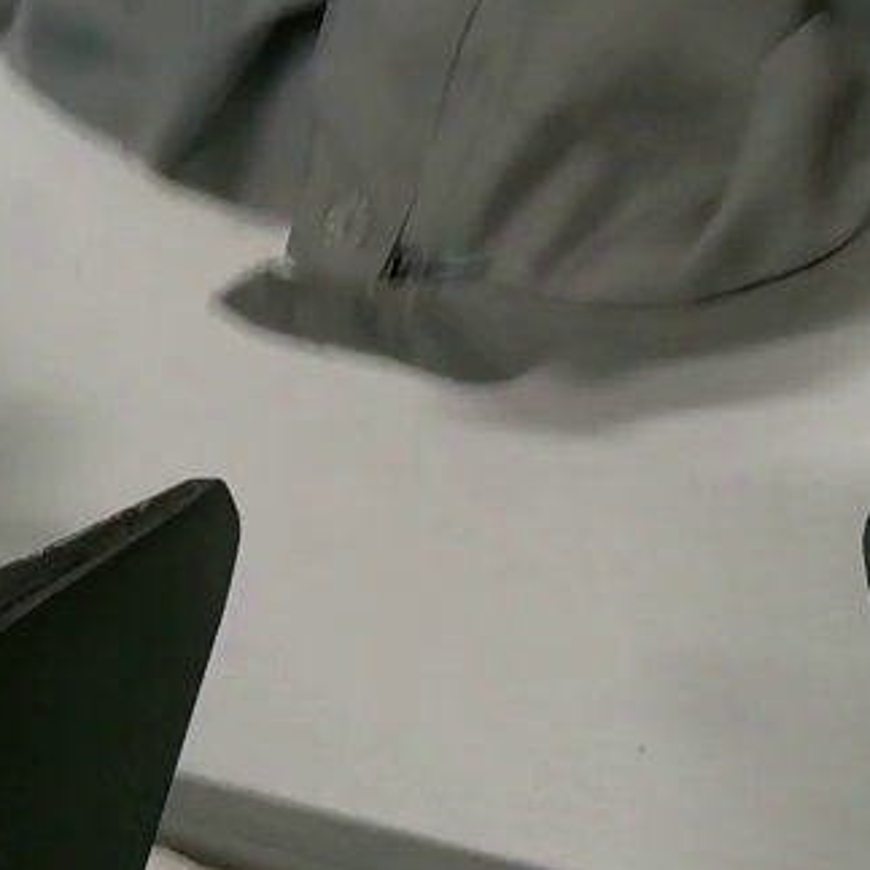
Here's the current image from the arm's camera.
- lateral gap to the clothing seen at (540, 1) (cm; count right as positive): -0.6
